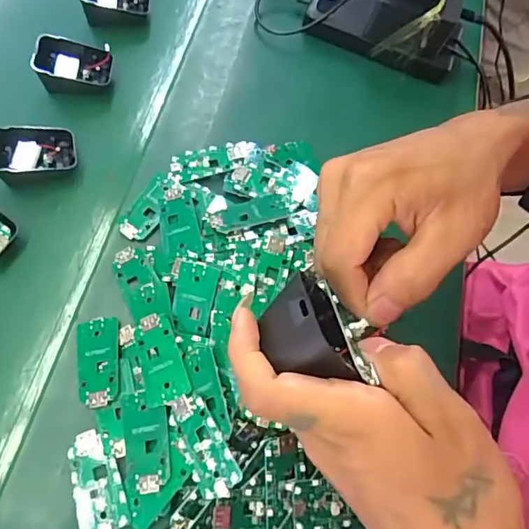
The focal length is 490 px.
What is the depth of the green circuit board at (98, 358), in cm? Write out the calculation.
Opposite edges: (97, 318), (99, 409)
True size: about 6.6 cm
Size in pixels = sqrt((99 - 97)^2 + (409 - 318)^2) = 91 px
Depth = focal length * true size / size in pixels = 490 * 6.6 / 91 = 35.5 cm
